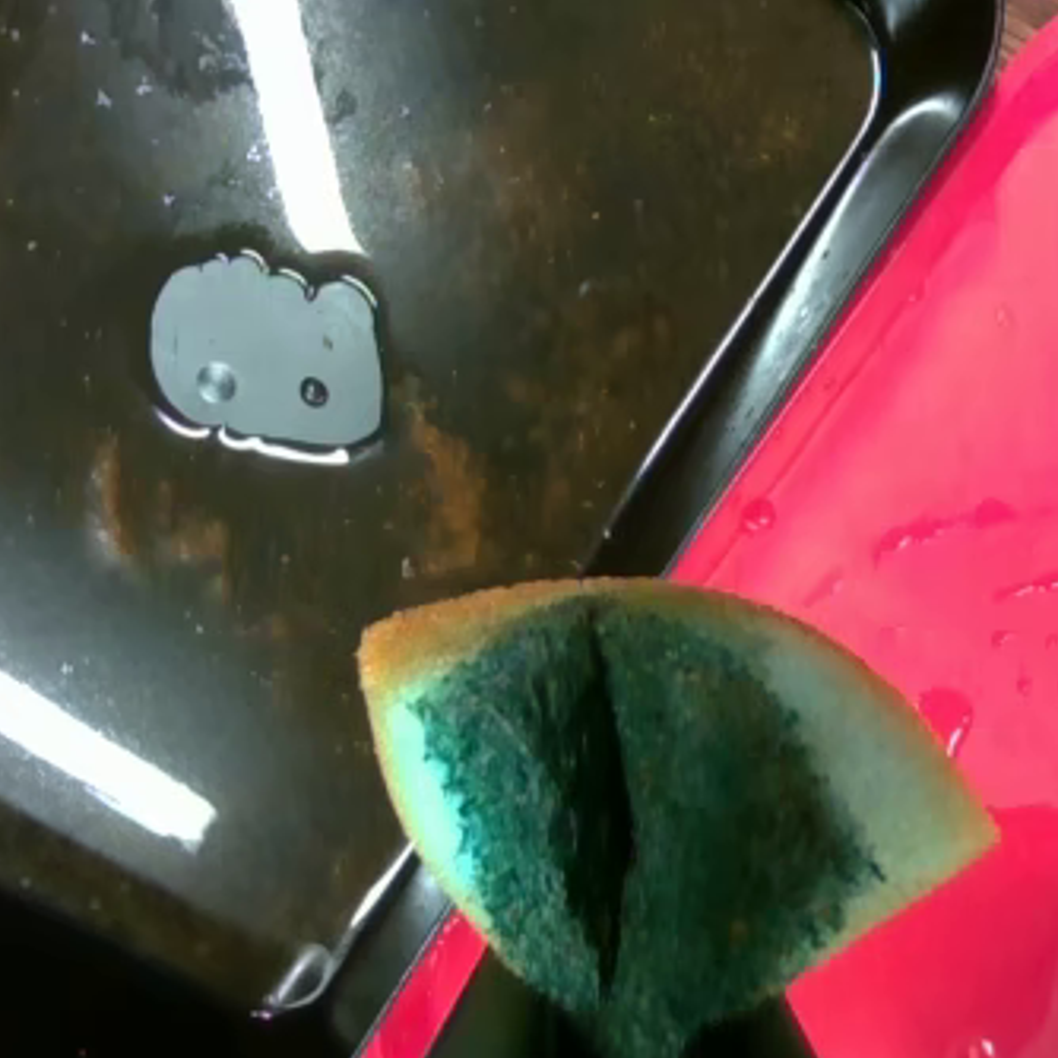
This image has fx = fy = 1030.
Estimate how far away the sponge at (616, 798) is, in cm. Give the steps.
True size ≈ 3.4 cm
Endpoints: (464, 911), (828, 642)
Size in pixels = √((828 - 464)² + (911 - 642)²) = 453 px
Distance = focal length × true size / size in pixels = 1030 × 3.4 / 453 = 7.7 cm
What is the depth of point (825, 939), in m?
0.070
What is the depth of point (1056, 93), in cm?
19.7
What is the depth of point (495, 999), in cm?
7.0
